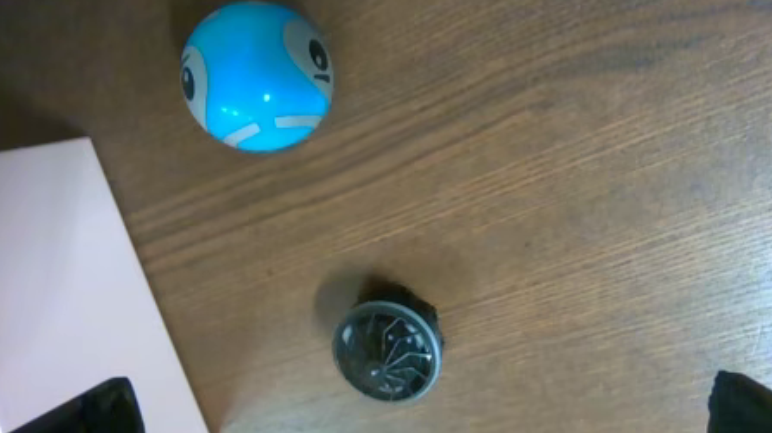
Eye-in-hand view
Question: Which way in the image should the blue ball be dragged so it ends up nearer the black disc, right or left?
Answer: right

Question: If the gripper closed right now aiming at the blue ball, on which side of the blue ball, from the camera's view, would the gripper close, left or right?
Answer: right

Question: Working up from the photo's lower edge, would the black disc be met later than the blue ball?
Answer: no

